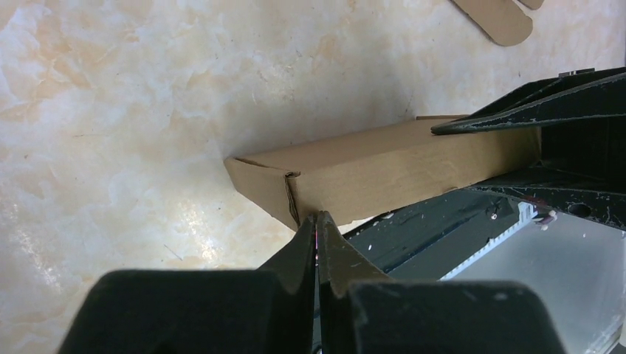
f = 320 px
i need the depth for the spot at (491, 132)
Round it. about 20 cm
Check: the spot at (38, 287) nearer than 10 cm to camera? nope
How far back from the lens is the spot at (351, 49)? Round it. about 29 cm
